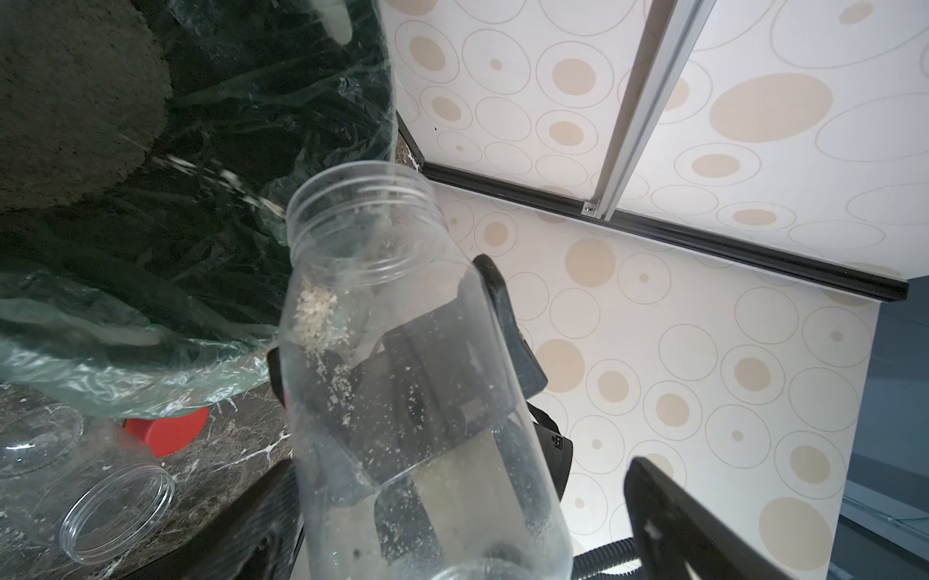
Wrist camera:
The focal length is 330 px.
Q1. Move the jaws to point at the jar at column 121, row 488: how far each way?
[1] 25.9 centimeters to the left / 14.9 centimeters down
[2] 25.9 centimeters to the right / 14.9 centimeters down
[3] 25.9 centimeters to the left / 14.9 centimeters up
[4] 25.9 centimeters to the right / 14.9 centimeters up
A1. 1

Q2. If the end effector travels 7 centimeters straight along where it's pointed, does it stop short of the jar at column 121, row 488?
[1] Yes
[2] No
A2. 1

